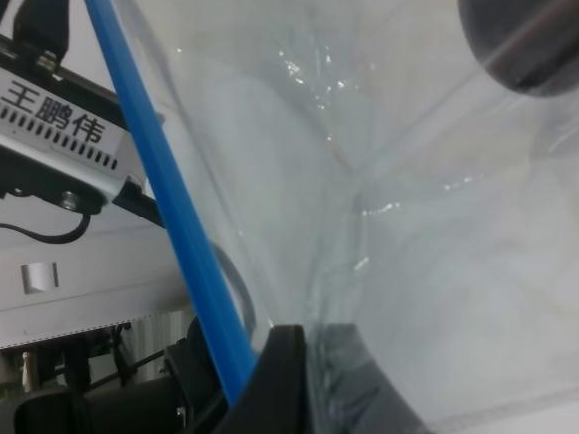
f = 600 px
How far does the surface at [49, 305] lie from the point of view of this shot? A rough figure will do. 1.9 meters
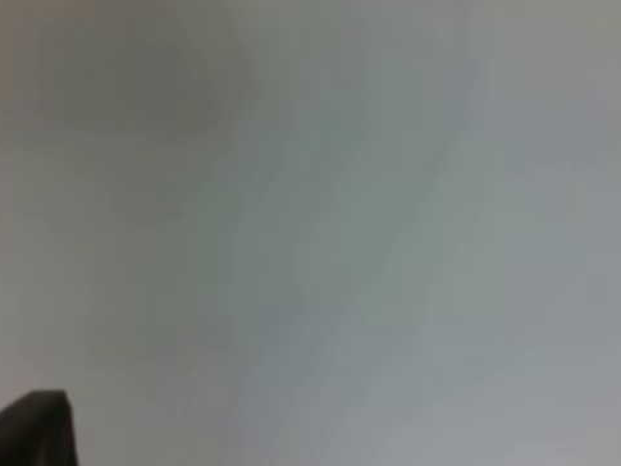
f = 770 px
How far does the surface at [178, 90] lie from the point of view of this shot? A rough figure will do. 0.3 meters
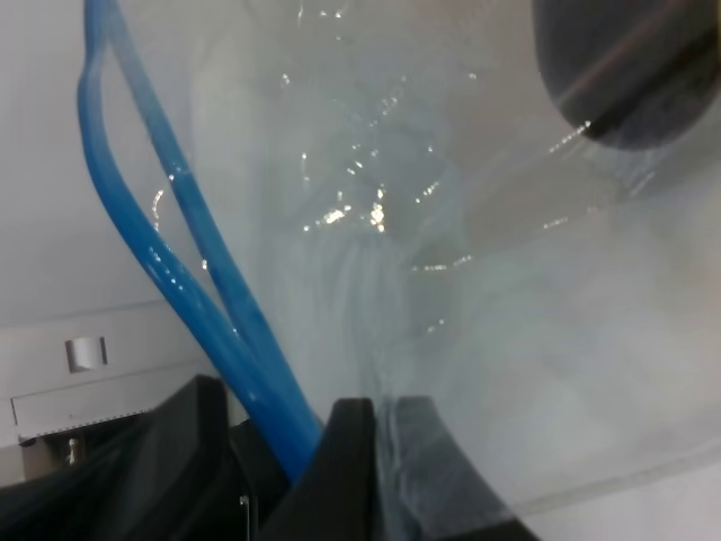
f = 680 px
How far does the surface at [39, 370] lie from the point of view of this shot? A rough figure will do. 1.8 meters
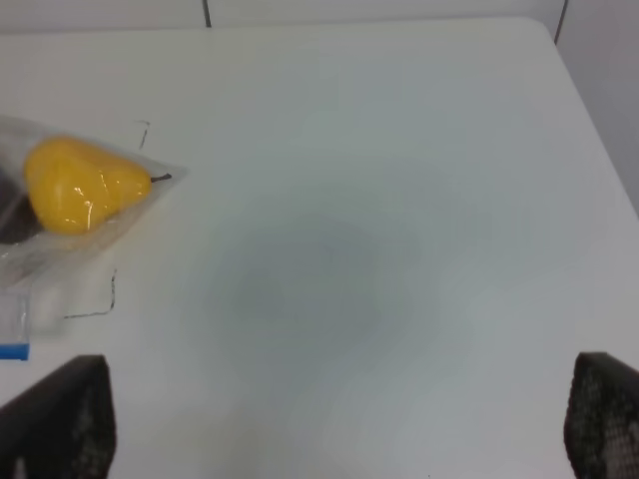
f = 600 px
How far does the surface at [261, 114] lie from the point of view of this shot? A rough figure will do. 0.6 meters
